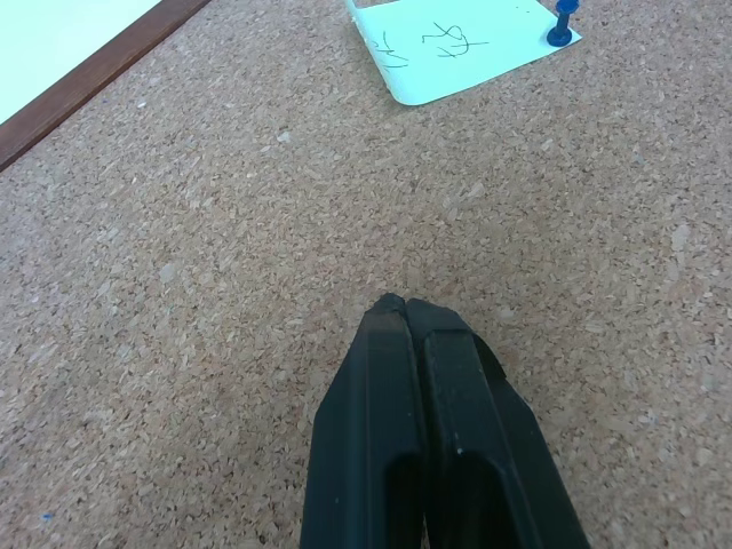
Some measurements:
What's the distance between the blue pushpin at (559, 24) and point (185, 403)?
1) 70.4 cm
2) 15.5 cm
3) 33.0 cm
2) 15.5 cm

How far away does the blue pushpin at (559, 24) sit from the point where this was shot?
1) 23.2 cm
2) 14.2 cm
2) 14.2 cm

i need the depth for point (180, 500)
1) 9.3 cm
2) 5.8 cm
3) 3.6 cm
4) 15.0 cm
1) 9.3 cm

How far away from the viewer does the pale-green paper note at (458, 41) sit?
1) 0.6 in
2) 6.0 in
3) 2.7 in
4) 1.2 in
2) 6.0 in

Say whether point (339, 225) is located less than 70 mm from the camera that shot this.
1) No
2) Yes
1) No

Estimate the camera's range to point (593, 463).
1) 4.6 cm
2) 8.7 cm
2) 8.7 cm

